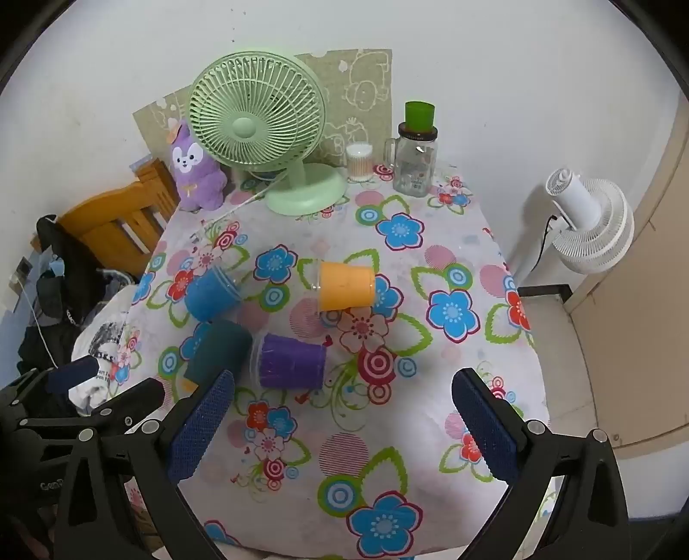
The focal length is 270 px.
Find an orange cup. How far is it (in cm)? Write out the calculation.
Location: (347, 287)
Edges: (344, 263), (344, 309)
Apparent size = 309 - 263 = 46 px
True size ≈ 5.9 cm
Depth = focal length · true size / apparent size = 270 · 5.9 / 46 = 34.6 cm
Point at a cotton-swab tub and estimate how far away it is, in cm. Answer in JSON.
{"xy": [358, 162], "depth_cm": 49.2}
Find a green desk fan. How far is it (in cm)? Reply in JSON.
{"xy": [259, 129], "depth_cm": 29.8}
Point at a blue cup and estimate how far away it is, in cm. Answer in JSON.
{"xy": [212, 297], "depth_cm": 34.3}
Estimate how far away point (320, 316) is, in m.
0.369
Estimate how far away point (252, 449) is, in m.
0.277
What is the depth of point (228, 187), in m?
0.583
